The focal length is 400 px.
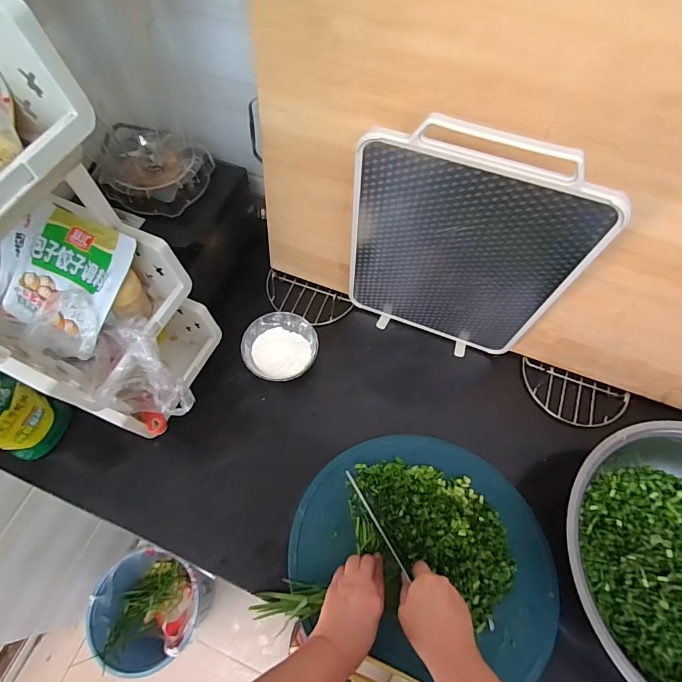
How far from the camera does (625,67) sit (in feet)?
1.213

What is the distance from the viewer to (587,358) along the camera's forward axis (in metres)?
0.646

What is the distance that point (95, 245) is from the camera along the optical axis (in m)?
0.455

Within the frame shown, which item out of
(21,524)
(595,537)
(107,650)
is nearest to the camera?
(595,537)

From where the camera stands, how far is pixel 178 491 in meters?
0.598

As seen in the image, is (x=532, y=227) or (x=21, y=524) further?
(x=21, y=524)

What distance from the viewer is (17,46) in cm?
26.3

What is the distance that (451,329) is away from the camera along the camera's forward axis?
682 millimetres

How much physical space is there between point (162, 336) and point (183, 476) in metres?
0.238

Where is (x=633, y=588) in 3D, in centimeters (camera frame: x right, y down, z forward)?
(36.8, 31.1, 49.7)

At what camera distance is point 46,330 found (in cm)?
45.2

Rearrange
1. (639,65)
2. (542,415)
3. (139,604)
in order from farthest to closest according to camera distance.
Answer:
(139,604) > (542,415) > (639,65)

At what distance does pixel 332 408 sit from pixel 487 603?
0.350 m

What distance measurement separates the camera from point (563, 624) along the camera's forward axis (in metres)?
0.531

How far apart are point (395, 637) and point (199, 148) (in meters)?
0.748

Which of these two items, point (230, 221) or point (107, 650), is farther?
point (107, 650)

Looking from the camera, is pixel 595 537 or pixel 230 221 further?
pixel 230 221

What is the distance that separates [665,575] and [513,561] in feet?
0.562

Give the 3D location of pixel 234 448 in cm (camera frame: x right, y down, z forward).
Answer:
(-17.3, 17.5, 64.4)

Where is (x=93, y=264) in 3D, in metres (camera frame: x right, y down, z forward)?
(-0.290, -0.089, 0.462)

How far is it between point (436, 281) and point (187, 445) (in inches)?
18.21

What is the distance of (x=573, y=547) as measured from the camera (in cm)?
47.4

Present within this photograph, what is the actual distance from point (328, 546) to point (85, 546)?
31.81 inches
